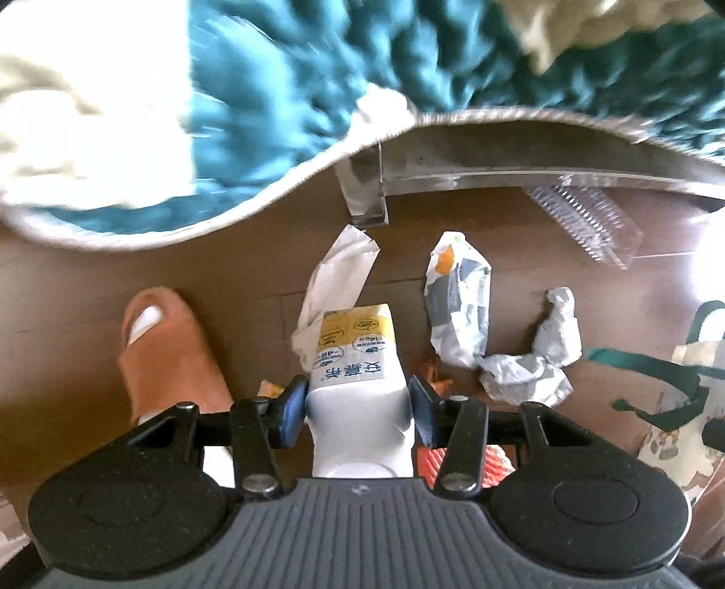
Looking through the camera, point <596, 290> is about 13.1 in away.
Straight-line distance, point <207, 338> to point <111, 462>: 13.2 in.
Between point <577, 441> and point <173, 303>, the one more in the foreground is point <577, 441>.
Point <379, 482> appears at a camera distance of 2.4 in.
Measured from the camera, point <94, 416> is 14.8 in away.
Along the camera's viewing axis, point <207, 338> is 14.5 in out.
